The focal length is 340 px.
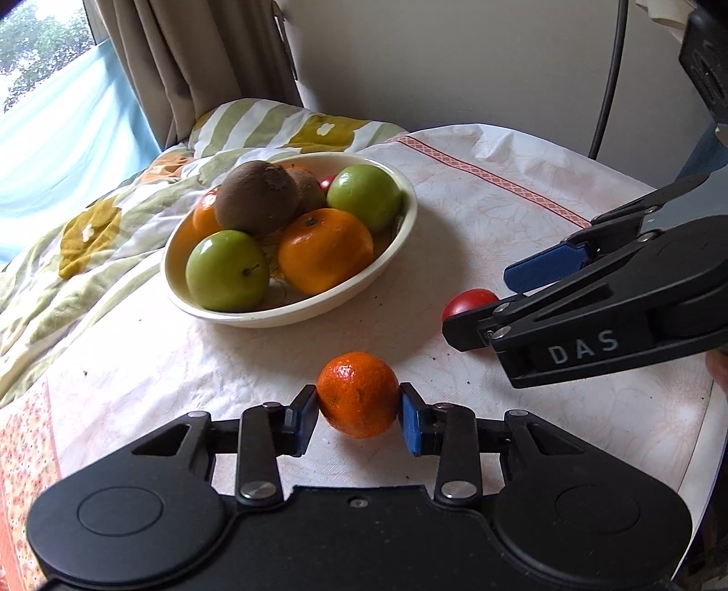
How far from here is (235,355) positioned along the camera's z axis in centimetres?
20.4

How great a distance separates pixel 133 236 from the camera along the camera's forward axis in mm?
622

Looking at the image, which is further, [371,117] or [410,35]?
[371,117]

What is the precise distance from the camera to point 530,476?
61 mm

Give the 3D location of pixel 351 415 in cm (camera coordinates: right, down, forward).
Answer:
(-0.3, 3.9, 12.9)

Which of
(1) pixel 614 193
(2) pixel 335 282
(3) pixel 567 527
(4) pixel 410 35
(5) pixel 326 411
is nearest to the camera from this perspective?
(3) pixel 567 527

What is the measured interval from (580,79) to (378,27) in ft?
1.93

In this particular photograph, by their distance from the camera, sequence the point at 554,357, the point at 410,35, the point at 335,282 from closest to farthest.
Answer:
the point at 554,357 → the point at 335,282 → the point at 410,35

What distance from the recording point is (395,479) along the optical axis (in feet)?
0.48

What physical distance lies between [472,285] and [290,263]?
11.6 cm

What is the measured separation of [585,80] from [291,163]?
2.148 feet

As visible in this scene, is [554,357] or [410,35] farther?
[410,35]

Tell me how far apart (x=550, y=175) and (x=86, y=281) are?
0.84 meters

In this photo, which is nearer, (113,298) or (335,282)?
(335,282)

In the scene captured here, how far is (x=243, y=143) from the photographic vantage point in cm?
86.5

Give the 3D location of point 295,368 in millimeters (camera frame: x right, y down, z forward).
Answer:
(-37, 30, 193)

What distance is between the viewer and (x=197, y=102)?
87.6 centimetres

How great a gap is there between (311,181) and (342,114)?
1.10 m

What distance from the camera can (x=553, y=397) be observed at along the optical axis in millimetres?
157

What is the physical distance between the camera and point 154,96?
2.674ft

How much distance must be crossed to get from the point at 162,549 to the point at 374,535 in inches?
1.47

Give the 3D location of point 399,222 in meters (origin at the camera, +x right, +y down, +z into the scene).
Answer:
(0.027, -0.063, 0.223)

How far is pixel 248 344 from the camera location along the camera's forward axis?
20.8 cm
